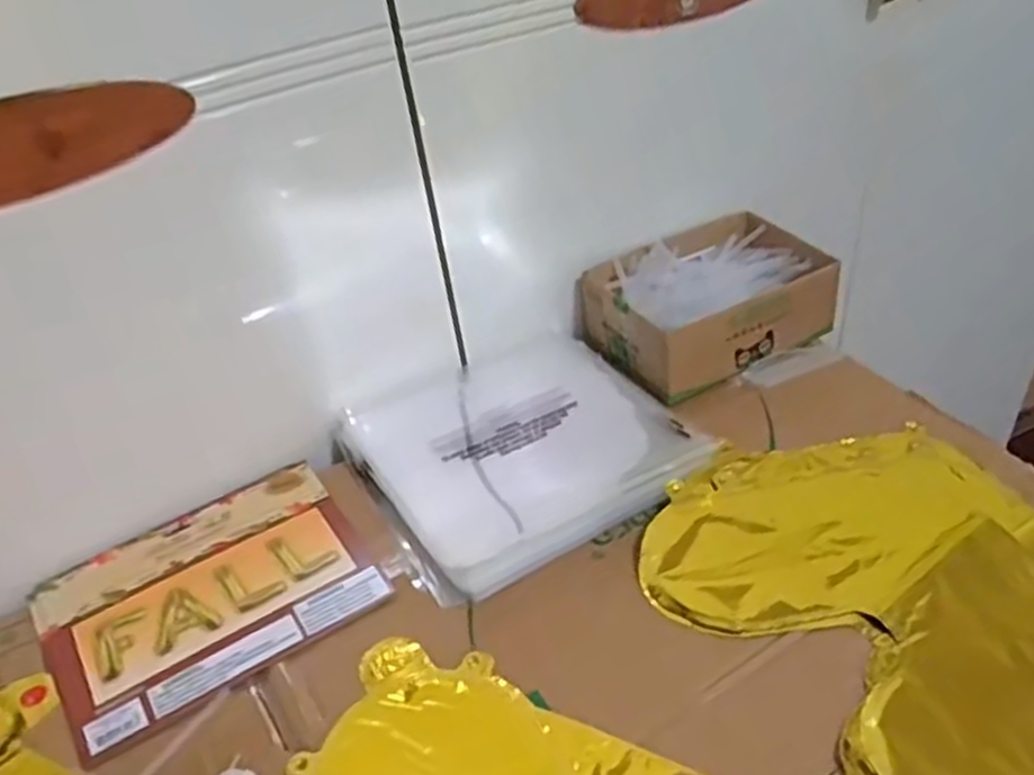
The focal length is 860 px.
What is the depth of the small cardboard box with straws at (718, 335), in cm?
75.4
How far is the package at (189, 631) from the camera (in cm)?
56.2
